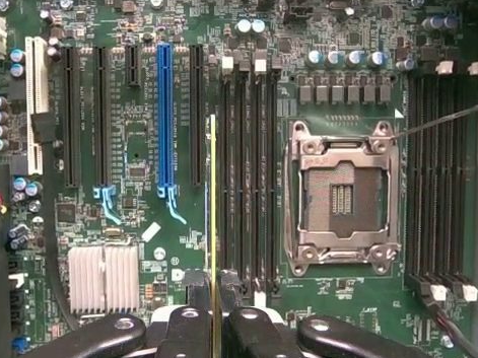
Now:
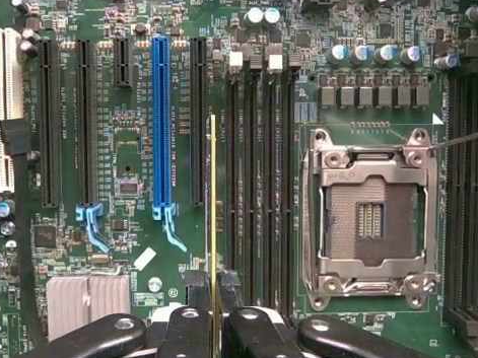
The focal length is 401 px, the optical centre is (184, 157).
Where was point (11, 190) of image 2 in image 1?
[39, 172]
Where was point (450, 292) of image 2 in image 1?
[409, 260]
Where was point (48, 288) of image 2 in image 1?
[69, 257]
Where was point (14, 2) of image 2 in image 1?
[42, 15]
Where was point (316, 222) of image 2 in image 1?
[295, 201]
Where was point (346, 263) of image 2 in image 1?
[321, 235]
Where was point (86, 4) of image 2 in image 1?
[102, 16]
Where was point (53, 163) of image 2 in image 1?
[74, 150]
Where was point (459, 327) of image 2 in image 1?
[416, 289]
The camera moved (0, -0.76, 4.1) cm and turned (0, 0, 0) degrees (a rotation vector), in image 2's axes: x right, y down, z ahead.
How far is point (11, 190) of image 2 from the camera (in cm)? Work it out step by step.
In image 1: (39, 172)
Lens distortion: small
Corrected for the turn = (39, 172) rotated by (0, 0, 0) degrees = (39, 172)
Parallax in x = 39 - 11 = 28 px
Pixels from centre = 39 - 184 = -145 px
Depth = (focal length * move right - pixels from centre * move ahead) / parallax = (401 * 0 - (-145) * 4.1) / 28 = (0 - (-594.5)) / 28 = 594.5 / 28 = 21.2 cm
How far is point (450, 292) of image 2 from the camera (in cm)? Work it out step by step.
In image 1: (409, 260)
Lens distortion: small
Corrected for the turn = (409, 260) rotated by (0, 0, 0) degrees = (409, 260)
Parallax in x = 409 - 450 = -41 px
Pixels from centre = 409 - 184 = 225 px
Depth = (focal length * move right - pixels from centre * move ahead) / parallax = (401 * 0 - 225 * 4.1) / (-41) = (0 - 922.5) / (-41) = -922.5 / (-41) = 22.5 cm
